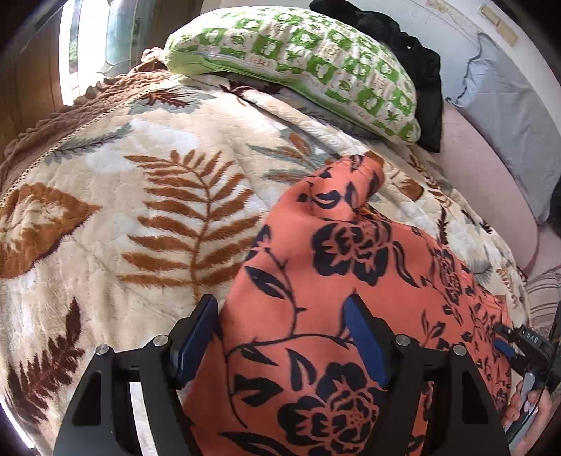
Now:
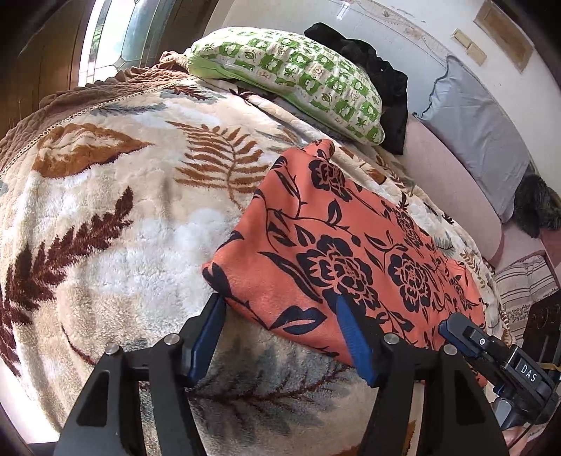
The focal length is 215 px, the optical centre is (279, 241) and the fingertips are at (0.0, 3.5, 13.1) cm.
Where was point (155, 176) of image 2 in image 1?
[96, 283]
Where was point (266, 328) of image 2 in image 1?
out of view
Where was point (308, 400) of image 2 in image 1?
out of view
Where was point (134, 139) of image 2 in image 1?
[80, 202]
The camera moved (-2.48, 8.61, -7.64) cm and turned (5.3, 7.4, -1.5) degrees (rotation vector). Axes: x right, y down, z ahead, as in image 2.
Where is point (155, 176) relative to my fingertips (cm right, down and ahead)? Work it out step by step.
Same point in image 1: (96, 283)
Lens distortion: too large to triangulate
Estimated depth ~ 16.2 cm
Right of the camera ~ -11.1 cm
Down from the camera ~ -5.7 cm
Offset = (right, down, depth) - fingertips = (-11.1, -5.7, 16.2) - (0.0, 3.5, 13.1) = (-11.1, -9.2, 3.1) cm
Between the fingers? no
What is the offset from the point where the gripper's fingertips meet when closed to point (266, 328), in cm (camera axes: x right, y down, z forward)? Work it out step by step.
Same point in image 1: out of view, so can't triangulate
Estimated depth ~ 12.2 cm
Right of the camera ~ -0.8 cm
Down from the camera ~ 5.3 cm
Offset = (right, down, depth) - fingertips = (-0.8, 5.3, 12.2) - (0.0, 3.5, 13.1) = (-0.8, 1.8, -0.9) cm
Between the fingers? maybe
